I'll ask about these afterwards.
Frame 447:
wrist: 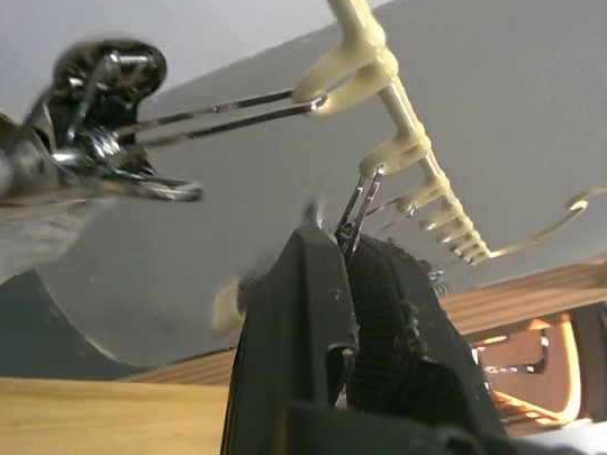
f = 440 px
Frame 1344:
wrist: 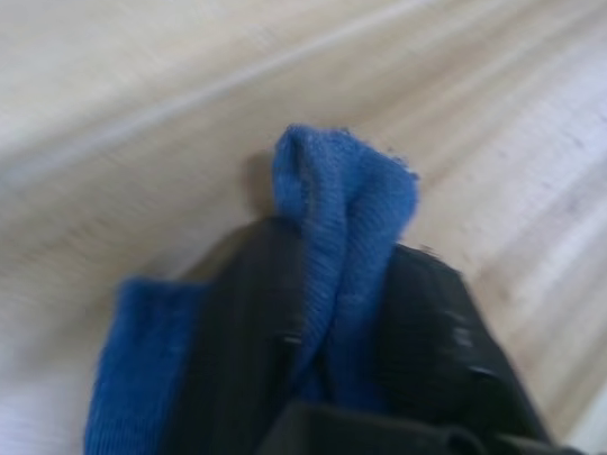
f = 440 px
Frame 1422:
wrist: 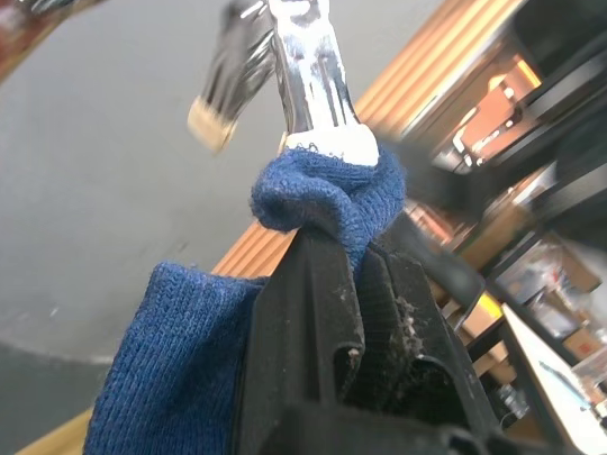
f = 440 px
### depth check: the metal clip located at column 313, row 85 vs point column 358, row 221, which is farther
the metal clip located at column 313, row 85

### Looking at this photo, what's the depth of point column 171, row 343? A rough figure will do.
8 cm

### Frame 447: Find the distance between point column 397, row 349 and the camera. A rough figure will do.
7 cm

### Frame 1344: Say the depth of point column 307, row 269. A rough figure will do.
8 cm

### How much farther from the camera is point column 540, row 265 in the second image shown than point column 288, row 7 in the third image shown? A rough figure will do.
2 cm

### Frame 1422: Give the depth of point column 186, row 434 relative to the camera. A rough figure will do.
8 cm

